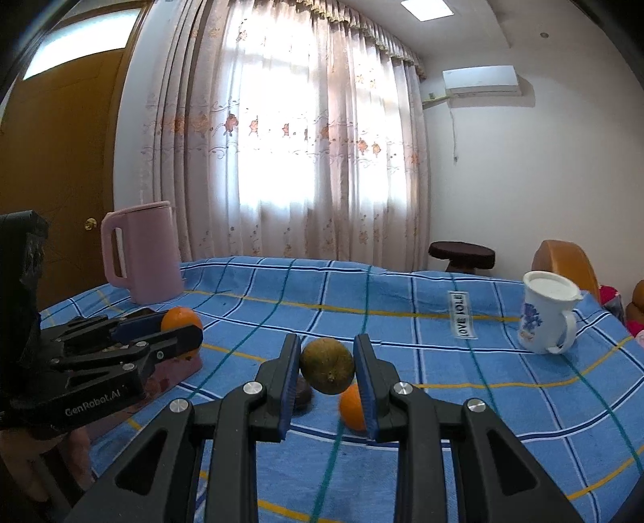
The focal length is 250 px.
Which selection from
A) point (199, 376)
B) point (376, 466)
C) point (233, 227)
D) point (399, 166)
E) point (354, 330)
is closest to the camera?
point (376, 466)

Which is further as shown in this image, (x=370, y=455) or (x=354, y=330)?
(x=354, y=330)

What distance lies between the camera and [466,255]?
1.715 metres

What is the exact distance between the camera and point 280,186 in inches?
50.95

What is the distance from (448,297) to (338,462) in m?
0.303

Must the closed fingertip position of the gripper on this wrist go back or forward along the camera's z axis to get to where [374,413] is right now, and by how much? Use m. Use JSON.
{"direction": "back", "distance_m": 0.060}

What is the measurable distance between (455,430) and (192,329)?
0.513ft

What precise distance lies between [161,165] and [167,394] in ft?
3.377

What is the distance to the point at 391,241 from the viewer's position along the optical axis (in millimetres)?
2075

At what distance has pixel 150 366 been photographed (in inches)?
4.20

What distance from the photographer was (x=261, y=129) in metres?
1.117

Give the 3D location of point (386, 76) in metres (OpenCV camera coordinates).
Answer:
(0.556, -1.803, 1.620)

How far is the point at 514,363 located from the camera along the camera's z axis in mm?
233

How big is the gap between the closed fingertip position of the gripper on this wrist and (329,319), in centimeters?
25.4

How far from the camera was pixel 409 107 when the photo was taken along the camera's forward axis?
1.849m

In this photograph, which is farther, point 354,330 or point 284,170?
point 284,170

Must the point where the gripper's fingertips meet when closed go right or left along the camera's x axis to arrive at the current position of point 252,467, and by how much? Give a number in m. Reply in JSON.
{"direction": "left", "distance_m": 0.021}

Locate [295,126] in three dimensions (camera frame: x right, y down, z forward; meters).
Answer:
(-0.168, -0.873, 1.236)

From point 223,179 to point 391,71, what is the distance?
1.888 m

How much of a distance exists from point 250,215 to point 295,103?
28.80 inches

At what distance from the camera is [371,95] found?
1.546 meters

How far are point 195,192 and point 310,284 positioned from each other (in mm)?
884

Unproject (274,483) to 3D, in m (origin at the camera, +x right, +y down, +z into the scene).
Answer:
(-0.036, 0.150, 0.129)

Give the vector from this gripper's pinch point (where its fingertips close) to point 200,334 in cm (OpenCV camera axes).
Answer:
(-8.6, 0.3, 2.1)

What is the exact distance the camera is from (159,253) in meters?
0.439

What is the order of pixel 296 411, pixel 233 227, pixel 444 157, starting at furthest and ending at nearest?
pixel 444 157 → pixel 233 227 → pixel 296 411
